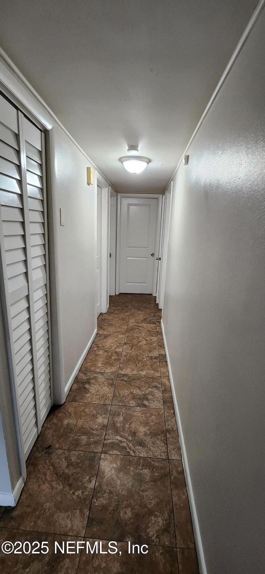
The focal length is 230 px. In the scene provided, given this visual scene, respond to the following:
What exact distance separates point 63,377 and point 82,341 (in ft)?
1.97

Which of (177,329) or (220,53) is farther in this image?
(177,329)

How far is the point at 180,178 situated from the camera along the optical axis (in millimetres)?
2203

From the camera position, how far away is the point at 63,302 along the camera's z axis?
179 centimetres

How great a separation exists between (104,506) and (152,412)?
0.72 m

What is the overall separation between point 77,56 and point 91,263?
186 centimetres

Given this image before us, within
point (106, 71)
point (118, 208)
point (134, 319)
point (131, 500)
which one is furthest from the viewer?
point (118, 208)

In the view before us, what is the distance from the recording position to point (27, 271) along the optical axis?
1249mm

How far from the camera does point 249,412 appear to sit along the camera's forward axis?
2.12ft

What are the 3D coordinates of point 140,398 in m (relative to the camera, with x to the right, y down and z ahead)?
(0.07, 0.94, 1.98)

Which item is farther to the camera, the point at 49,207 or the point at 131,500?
the point at 49,207

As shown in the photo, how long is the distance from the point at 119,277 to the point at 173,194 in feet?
8.08

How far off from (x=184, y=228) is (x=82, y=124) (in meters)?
1.01

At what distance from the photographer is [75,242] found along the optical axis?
6.52 feet

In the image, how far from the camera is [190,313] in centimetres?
148

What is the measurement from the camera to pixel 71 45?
2.89 feet

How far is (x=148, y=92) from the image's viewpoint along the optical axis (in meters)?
1.14

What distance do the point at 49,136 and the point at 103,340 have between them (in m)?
2.22

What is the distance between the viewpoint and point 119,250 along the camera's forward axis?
4746mm

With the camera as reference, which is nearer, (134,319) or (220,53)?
(220,53)

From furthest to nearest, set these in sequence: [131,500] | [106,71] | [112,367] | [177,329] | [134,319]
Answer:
[134,319] > [112,367] > [177,329] > [131,500] > [106,71]

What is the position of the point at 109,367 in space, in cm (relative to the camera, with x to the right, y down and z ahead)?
(-24, 82, 240)

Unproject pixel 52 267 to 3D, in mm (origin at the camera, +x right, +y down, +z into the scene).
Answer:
(-535, -133, 1574)
